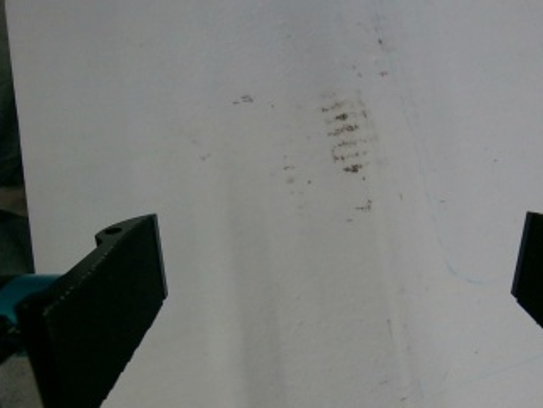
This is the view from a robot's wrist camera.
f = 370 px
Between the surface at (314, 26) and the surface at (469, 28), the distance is 159 millimetres.
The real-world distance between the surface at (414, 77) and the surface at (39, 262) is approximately 332 millimetres.
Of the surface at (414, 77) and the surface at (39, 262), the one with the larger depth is the surface at (414, 77).
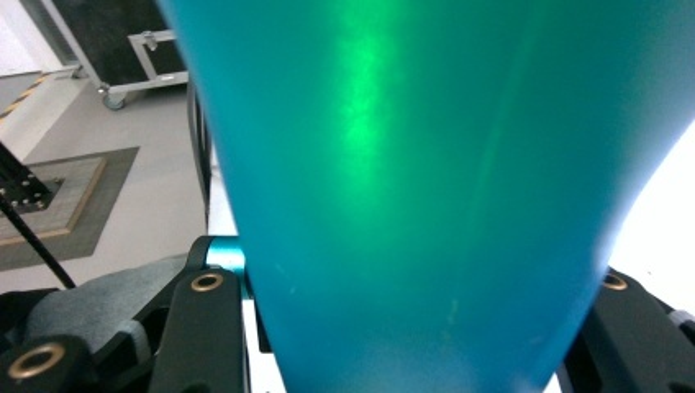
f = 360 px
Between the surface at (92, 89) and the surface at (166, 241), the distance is 1469 millimetres.
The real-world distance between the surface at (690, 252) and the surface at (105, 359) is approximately 333 millimetres.
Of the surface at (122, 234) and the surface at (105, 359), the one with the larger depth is the surface at (122, 234).
